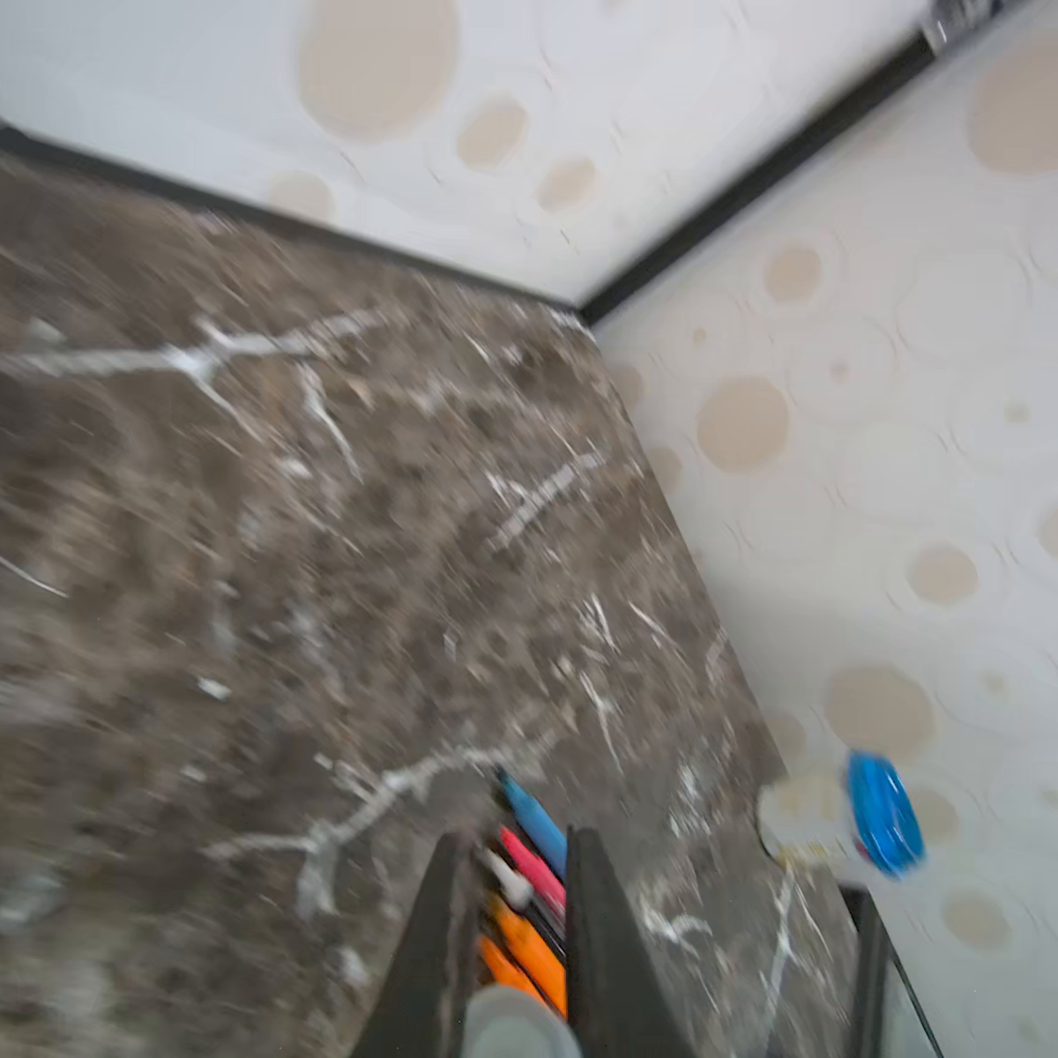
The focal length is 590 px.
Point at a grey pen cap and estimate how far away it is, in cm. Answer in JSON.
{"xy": [516, 1025], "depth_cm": 6.2}
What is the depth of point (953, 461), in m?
0.590
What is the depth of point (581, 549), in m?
0.502
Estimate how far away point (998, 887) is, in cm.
61.8
